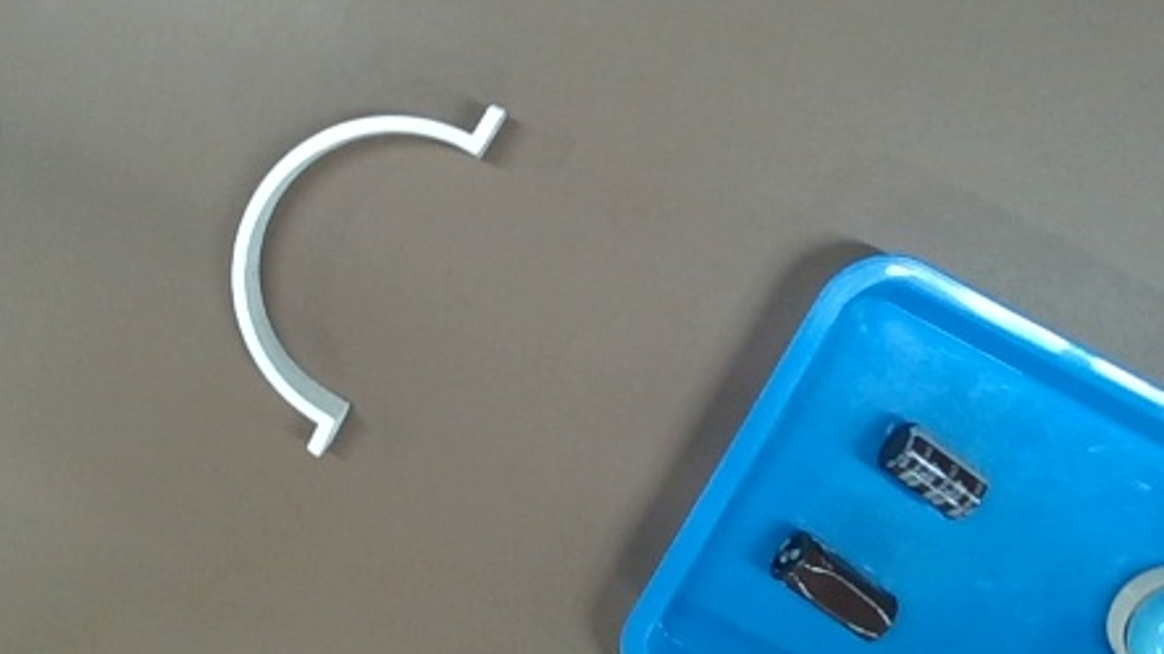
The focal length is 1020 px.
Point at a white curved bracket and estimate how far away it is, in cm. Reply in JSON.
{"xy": [327, 408], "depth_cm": 53.3}
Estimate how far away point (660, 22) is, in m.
0.50
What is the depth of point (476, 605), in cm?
56.9
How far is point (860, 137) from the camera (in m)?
0.50
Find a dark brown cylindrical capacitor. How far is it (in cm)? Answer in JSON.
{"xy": [805, 566], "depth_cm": 52.2}
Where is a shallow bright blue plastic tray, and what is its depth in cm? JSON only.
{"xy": [1115, 479], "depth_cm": 52.8}
